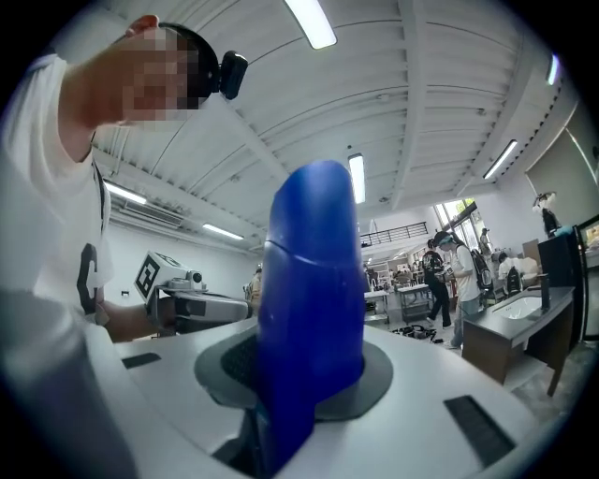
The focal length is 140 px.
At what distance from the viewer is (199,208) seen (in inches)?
96.61

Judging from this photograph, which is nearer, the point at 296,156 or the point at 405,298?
the point at 296,156

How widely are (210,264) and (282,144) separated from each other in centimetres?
389.4

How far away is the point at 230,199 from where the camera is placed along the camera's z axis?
104.00 inches

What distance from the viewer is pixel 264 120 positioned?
1.29 m

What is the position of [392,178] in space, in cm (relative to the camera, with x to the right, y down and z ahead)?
(191.7, -133.1, 233.6)

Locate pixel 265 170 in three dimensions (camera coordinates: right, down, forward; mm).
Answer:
(-497, -1187, 2072)

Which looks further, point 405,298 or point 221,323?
point 405,298

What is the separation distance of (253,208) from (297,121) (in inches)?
81.44

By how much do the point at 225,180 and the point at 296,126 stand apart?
142.1 centimetres

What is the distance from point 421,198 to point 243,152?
4157 millimetres

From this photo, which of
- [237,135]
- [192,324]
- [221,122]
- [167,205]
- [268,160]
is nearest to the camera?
[192,324]

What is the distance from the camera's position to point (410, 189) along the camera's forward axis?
2.65 m

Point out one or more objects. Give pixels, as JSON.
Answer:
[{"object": "tall blue bottle", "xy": [314, 308]}]

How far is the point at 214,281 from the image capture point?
156.22 inches

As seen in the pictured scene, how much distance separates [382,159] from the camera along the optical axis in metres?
1.90

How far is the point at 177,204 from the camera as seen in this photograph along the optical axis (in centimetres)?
235.8

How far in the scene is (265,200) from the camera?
283.9cm
